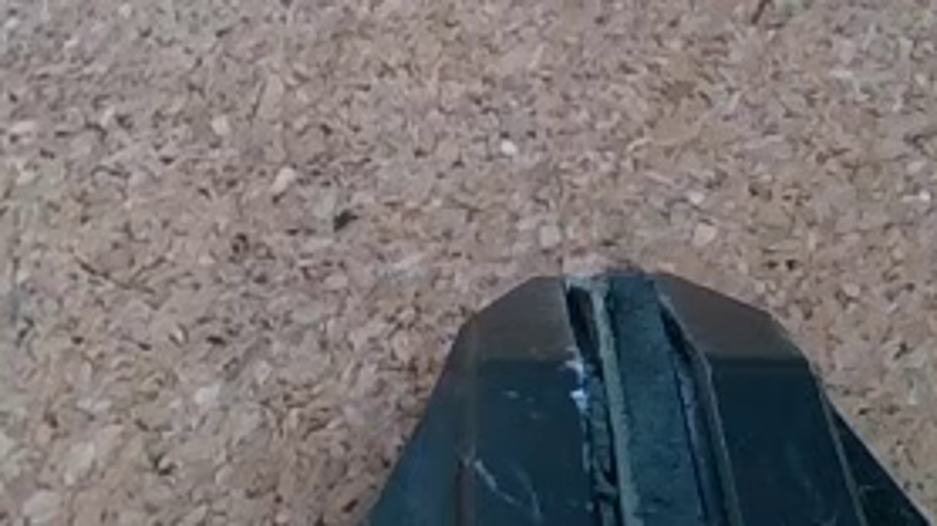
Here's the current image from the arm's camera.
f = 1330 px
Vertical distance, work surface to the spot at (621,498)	29 mm
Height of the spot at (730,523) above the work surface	31 mm
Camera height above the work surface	95 mm
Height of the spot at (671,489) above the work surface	29 mm
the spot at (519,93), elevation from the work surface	0 mm
